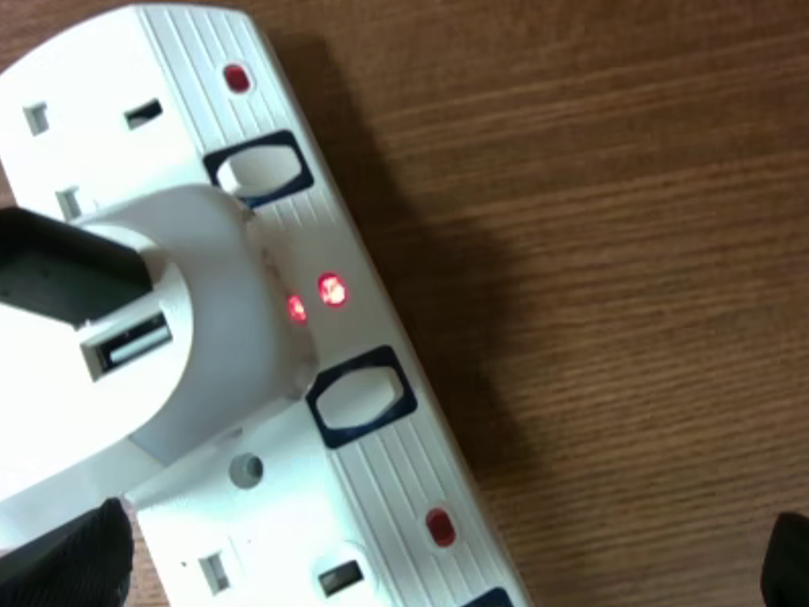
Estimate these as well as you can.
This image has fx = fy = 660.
Query: is it lined up with the small red light at (298, 312) within 0.02 m or not
Result: No.
Query: How close are the fingertips to the switch at (365, 392), distance-wise? Roughly is fine. Tell me briefly.
Result: About 0.05 m from the switch at (365, 392).
Query: Robot self-check: advance 0.06 m in gripper direction; still short of the small red light at (298, 312)?
Result: No.
